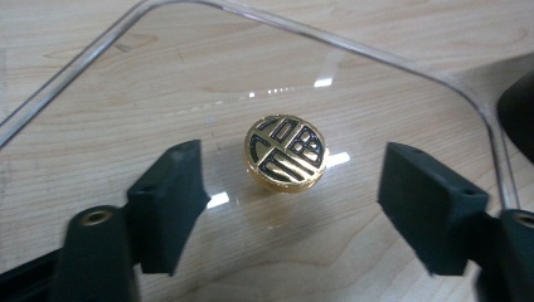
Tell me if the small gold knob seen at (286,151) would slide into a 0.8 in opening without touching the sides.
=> No.
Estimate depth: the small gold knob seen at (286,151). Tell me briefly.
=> In camera coordinates, the small gold knob seen at (286,151) has a depth of 10.4 cm.
